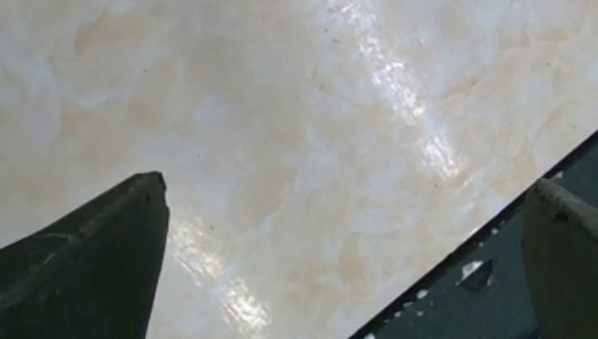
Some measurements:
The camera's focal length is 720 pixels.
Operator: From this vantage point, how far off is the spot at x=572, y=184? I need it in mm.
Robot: In this image, the depth of the spot at x=572, y=184 is roughly 367 millimeters.
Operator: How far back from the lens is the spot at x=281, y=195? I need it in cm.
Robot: The spot at x=281, y=195 sits 32.1 centimeters from the camera.
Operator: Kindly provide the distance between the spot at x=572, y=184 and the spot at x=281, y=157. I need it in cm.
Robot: The direct distance between the spot at x=572, y=184 and the spot at x=281, y=157 works out to 15.8 centimeters.
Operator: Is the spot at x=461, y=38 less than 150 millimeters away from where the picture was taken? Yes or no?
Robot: No
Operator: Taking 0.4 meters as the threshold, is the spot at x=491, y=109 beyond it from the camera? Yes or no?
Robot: No
